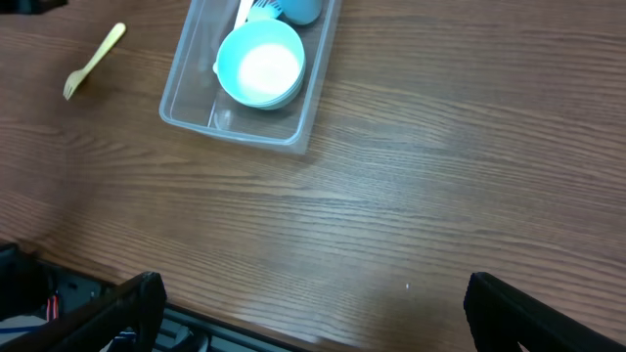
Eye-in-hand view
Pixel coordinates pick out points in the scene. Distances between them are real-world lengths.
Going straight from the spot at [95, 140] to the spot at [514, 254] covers 0.64 metres.
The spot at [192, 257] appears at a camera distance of 0.45 metres.
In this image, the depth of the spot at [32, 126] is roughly 0.55 metres.
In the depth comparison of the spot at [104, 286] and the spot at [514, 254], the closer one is the spot at [514, 254].
